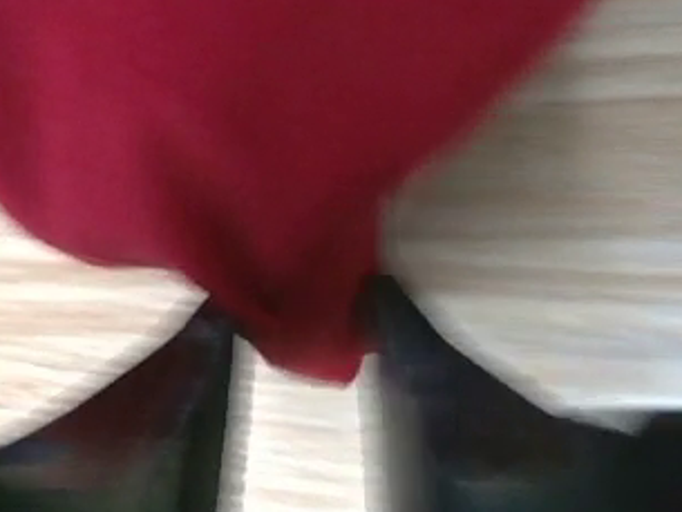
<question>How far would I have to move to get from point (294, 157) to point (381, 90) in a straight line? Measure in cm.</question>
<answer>1.9 centimetres</answer>
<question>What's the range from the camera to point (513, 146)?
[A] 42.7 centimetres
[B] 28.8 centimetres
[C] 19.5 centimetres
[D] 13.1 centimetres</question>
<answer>[D] 13.1 centimetres</answer>
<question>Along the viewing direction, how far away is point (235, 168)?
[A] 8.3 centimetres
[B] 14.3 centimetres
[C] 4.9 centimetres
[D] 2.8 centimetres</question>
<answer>[B] 14.3 centimetres</answer>
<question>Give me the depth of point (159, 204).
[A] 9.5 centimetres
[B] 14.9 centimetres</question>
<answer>[B] 14.9 centimetres</answer>
